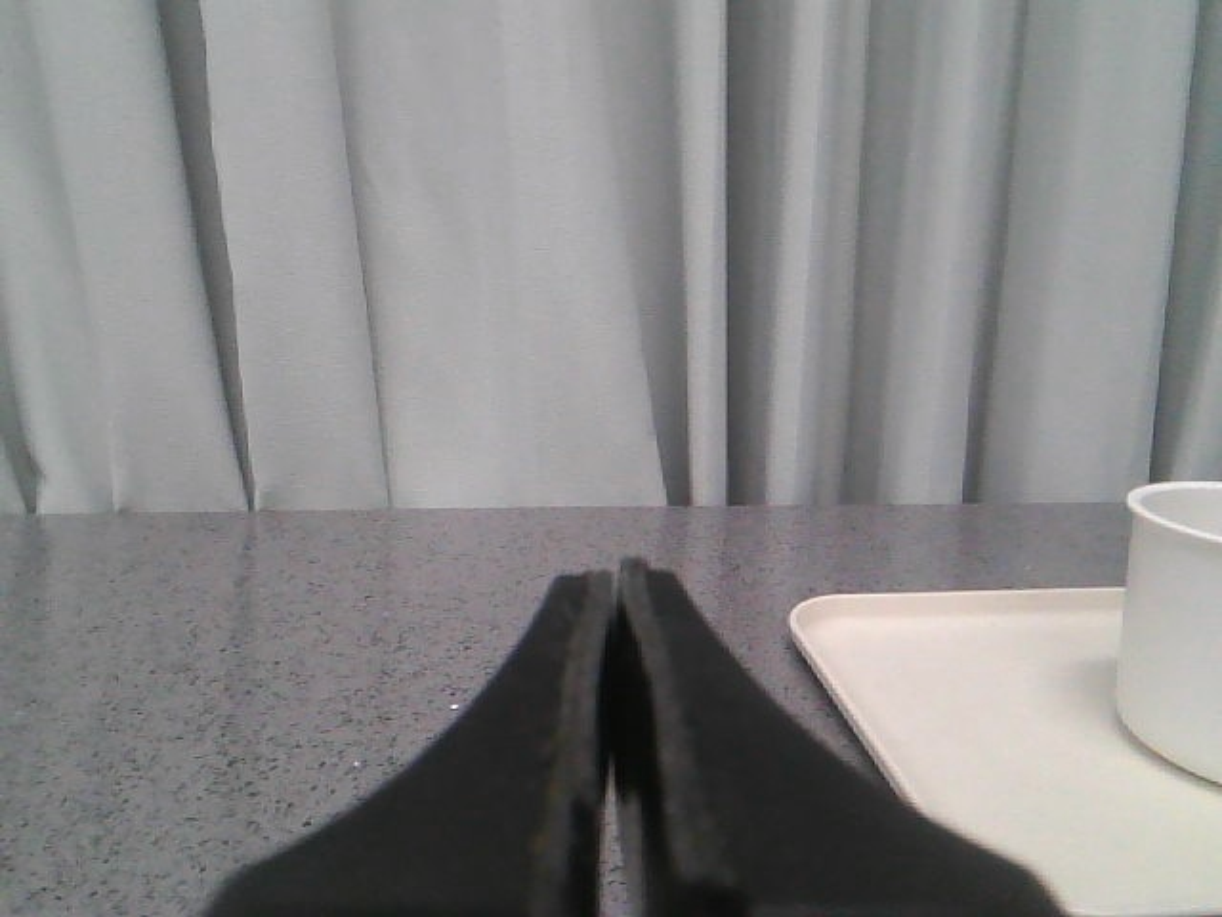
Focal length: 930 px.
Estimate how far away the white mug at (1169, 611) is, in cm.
34.8
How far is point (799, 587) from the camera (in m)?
0.50
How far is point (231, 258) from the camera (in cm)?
57.4
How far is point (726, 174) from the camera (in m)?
0.64
